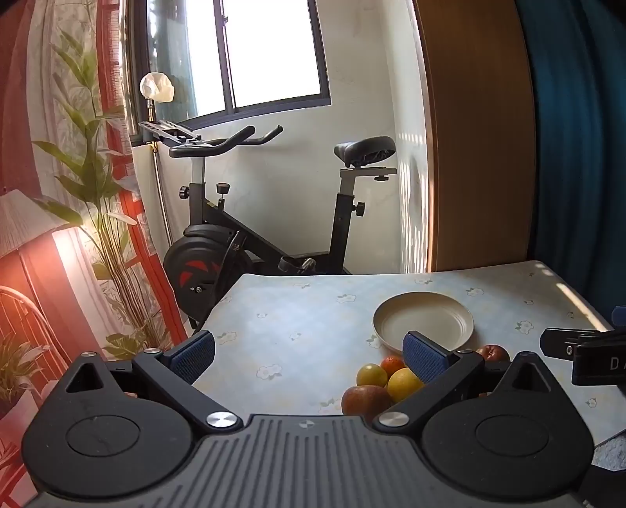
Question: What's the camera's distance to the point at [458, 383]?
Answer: 7.2 centimetres

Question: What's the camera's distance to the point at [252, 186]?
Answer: 133.2 centimetres

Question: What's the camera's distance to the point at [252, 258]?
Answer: 121.2 centimetres

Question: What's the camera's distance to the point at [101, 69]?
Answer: 55.2 centimetres

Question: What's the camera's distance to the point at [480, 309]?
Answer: 53.9 centimetres

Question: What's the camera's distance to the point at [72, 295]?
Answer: 53.8 centimetres

